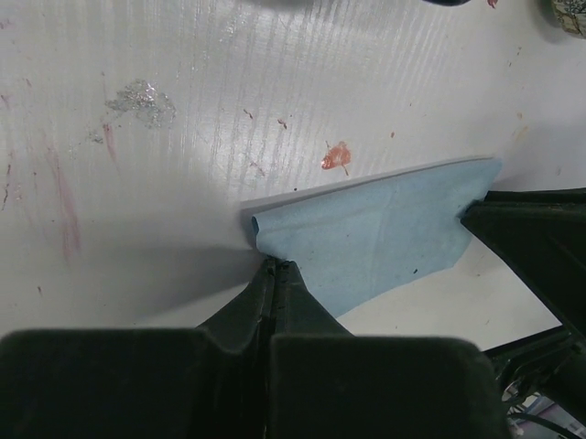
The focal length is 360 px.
Next, the distance between the surface at (x=278, y=217) and the surface at (x=442, y=342). Tell me briefly. -> Looks like 10.8 centimetres.
Next, the distance between the surface at (x=135, y=92) and the surface at (x=112, y=317). Tell me briefly. -> Looks like 7.9 centimetres.
Next, the distance between the surface at (x=477, y=175) and the surface at (x=234, y=315). Tell me briefly. -> Looks like 15.1 centimetres.
Estimate the distance between the camera and the surface at (x=278, y=217). Answer in a sentence. -> It's 13.9 centimetres away.
The surface at (x=477, y=175) is how far from the camera? Tell me briefly. -> About 18.2 centimetres.
